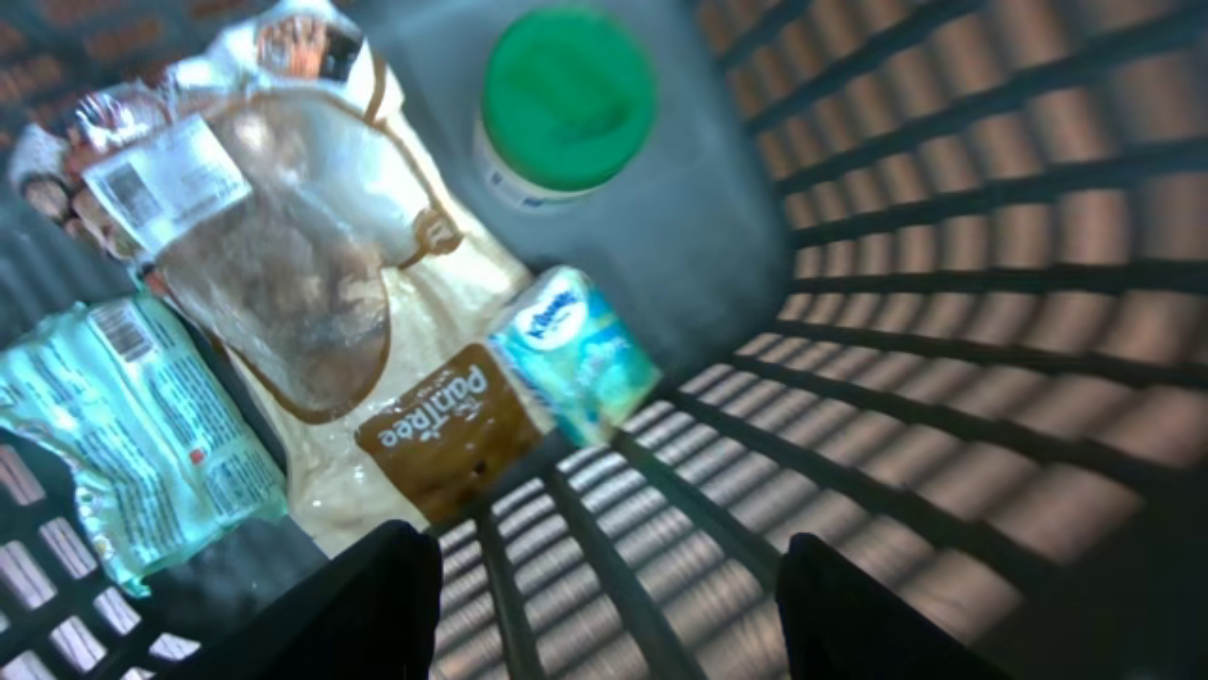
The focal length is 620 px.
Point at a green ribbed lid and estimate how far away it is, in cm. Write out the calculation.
Position in the image: (572, 93)
Edges: (484, 100), (655, 100)
Apparent size = 655 - 484 = 171 px
Real size: about 6.4 cm
Depth = focal length * real size / apparent size = 620 * 6.4 / 171 = 23.2 cm
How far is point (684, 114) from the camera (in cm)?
32.6
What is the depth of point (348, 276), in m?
0.264
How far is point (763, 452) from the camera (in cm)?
21.4
